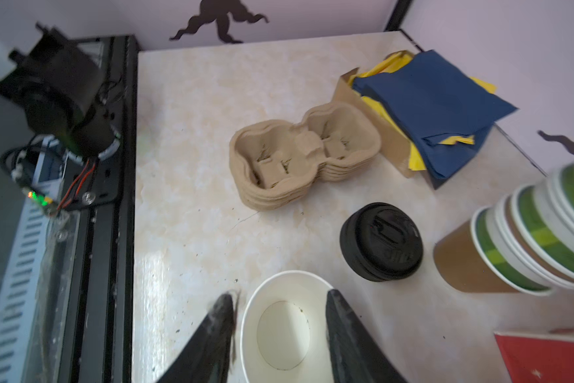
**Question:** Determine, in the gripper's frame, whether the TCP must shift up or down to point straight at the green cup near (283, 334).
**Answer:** Down.

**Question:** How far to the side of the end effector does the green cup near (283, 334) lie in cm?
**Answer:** 0.7 centimeters to the right.

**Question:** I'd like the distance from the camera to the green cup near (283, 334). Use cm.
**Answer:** About 25.4 centimeters.

